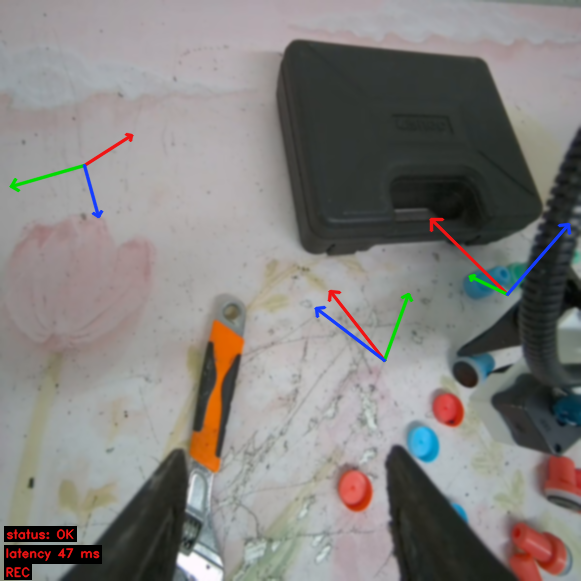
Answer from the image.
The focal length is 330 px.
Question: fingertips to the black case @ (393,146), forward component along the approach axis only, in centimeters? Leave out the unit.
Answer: 24.5

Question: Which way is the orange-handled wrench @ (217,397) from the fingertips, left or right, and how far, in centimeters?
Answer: 5.3 to the left

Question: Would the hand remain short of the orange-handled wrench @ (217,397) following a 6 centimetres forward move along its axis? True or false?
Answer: true

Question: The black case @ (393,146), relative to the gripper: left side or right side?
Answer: right

